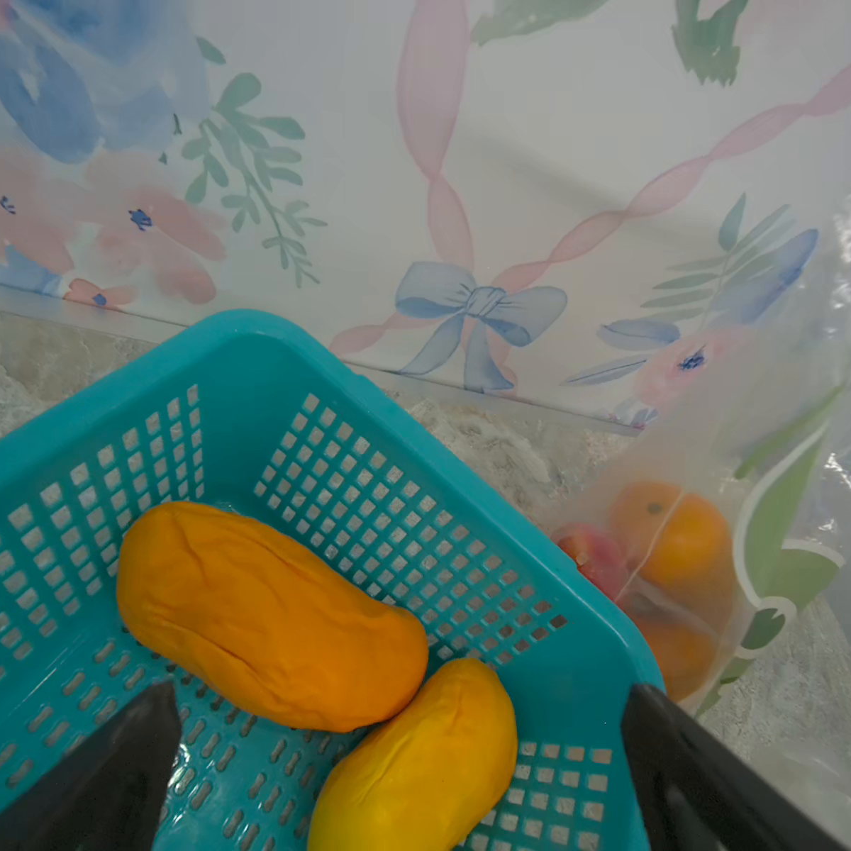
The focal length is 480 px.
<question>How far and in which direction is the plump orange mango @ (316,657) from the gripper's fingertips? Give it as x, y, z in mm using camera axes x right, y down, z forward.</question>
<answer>(-38, 42, 114)</answer>
